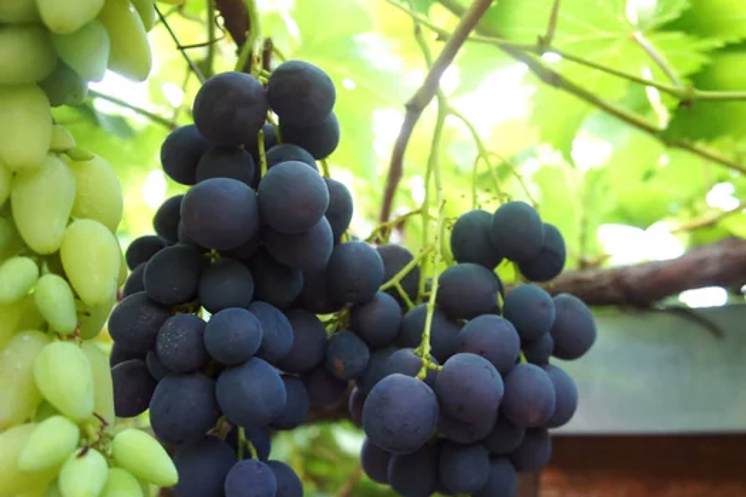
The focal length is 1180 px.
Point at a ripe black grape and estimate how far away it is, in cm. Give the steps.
Location: (400, 413)
Edges: (390, 452), (409, 376)
Size in the image = sqrt((409 - 390)^2 + (452 - 376)^2) = 78 px
Physical size: about 2.3 cm
Depth = focal length * physical size / size in the image = 1180 * 2.3 / 78 = 34.8 cm
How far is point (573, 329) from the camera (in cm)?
42.3
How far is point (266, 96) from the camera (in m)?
0.36
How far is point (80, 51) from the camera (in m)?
0.30
